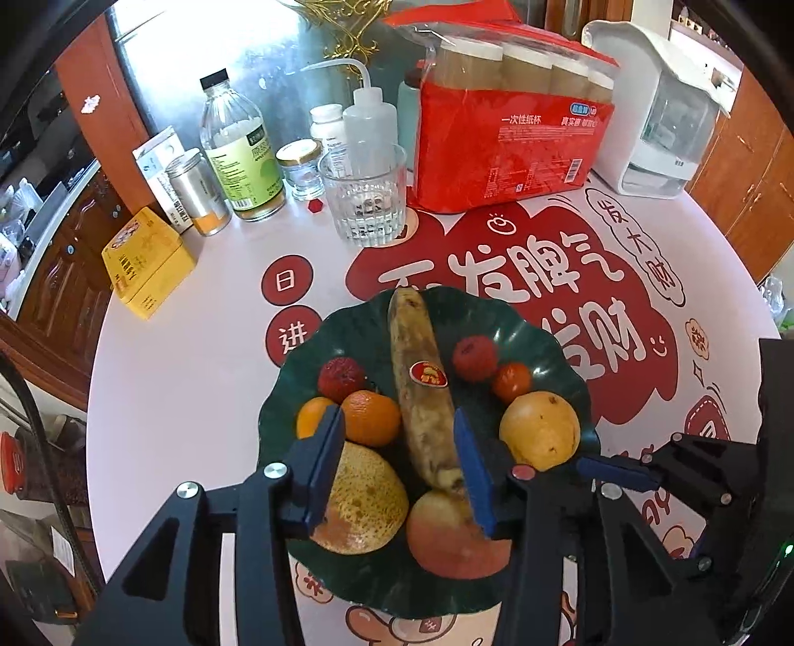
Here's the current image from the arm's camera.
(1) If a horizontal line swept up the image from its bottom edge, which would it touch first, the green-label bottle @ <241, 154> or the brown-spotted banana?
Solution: the brown-spotted banana
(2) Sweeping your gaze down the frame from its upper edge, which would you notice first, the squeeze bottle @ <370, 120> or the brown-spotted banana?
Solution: the squeeze bottle
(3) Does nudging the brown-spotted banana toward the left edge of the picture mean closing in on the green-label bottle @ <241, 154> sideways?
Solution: yes
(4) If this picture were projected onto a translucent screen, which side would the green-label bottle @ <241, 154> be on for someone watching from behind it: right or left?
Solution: right
